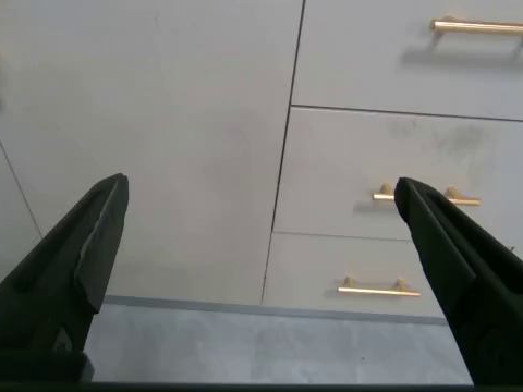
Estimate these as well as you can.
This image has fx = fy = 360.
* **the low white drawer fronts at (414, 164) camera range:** 55.4 centimetres
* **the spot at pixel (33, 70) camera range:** 42.9 centimetres
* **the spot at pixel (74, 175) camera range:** 55.1 centimetres
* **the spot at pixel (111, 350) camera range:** 70.2 centimetres
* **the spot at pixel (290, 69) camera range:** 44.3 centimetres
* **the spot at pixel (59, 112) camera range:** 47.4 centimetres
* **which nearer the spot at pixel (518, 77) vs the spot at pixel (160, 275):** the spot at pixel (518, 77)
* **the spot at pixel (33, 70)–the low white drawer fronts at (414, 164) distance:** 54.7 centimetres
